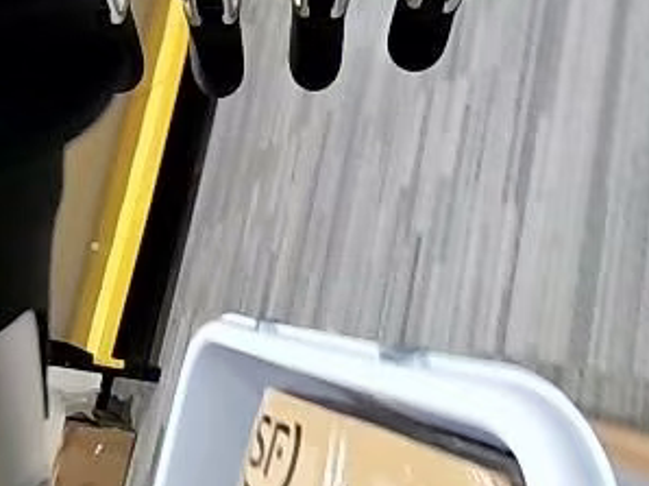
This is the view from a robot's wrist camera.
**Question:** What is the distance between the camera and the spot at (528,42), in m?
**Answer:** The spot at (528,42) sits about 0.944 m away.

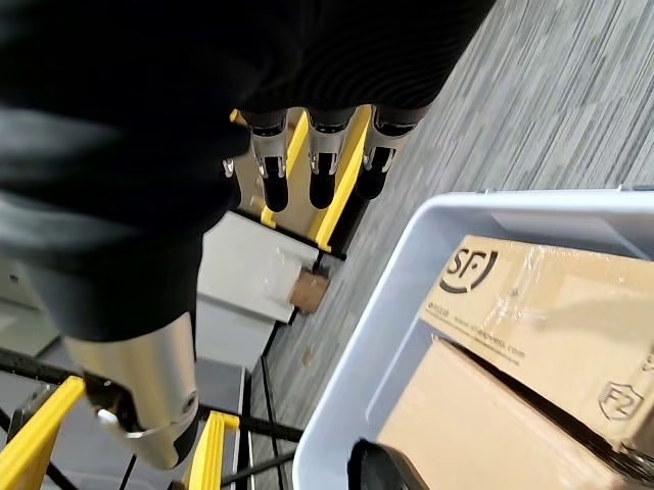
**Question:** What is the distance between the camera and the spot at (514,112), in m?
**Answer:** The spot at (514,112) sits about 0.959 m away.

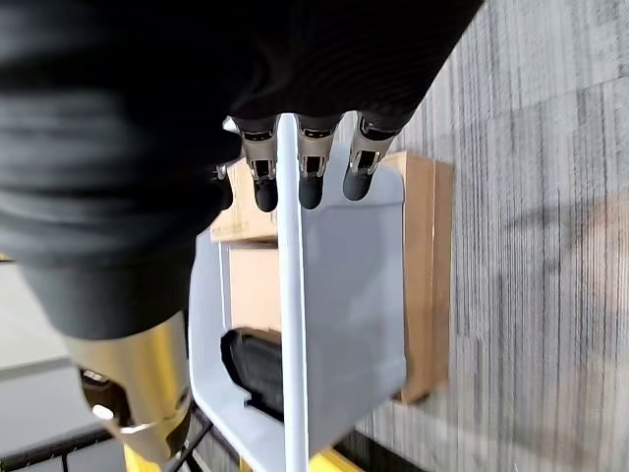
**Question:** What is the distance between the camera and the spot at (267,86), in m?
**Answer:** The spot at (267,86) sits about 0.070 m away.

